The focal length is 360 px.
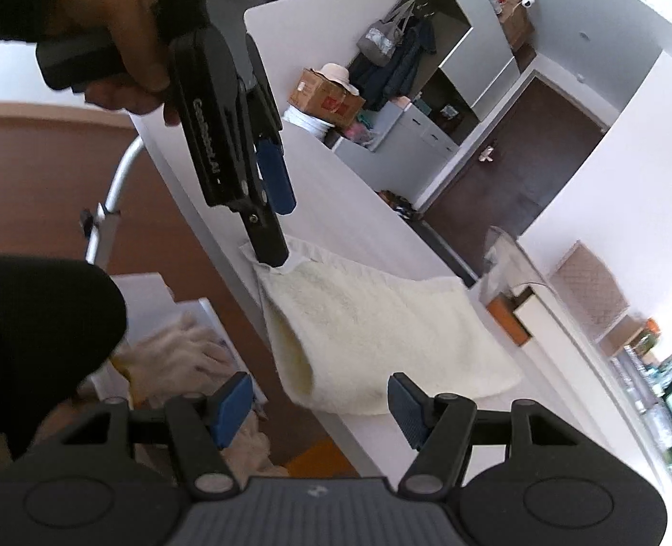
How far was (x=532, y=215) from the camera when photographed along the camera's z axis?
3.000 metres

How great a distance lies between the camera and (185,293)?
3.251 feet

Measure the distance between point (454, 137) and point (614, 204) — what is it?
212.1 centimetres

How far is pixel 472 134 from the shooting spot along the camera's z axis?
321.7 cm

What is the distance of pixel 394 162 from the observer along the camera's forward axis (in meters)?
2.820

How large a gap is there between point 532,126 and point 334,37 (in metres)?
2.218

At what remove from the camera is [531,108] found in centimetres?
294.4

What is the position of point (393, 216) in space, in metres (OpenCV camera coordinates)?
(0.088, -0.086, 0.531)

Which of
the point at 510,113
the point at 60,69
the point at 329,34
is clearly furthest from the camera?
the point at 510,113

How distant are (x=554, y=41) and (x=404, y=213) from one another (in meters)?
2.307

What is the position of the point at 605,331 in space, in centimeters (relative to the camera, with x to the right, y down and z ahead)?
(132.0, 25.4, 134.9)

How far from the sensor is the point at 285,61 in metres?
1.878

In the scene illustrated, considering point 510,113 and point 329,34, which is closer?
point 329,34

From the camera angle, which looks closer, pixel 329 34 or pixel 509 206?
pixel 329 34

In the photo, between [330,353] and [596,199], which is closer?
[330,353]

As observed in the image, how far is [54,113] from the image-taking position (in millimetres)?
1200

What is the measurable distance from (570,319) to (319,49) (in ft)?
7.124

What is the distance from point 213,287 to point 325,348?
3.140ft

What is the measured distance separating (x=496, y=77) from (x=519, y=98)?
0.559 metres

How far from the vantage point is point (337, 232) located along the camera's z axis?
1.098ft

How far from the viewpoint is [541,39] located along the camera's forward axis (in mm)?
2380

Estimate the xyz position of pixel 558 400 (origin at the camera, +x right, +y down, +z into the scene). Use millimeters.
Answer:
(316, 171, 404)

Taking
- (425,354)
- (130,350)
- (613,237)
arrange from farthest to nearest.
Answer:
(613,237)
(130,350)
(425,354)
